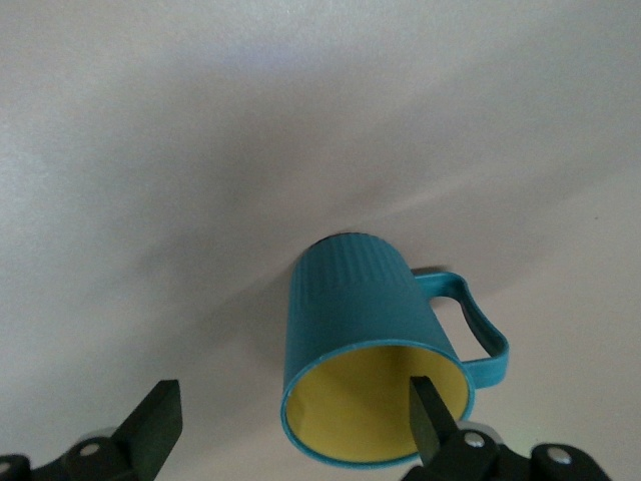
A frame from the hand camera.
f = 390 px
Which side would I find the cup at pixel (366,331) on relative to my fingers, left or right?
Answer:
right
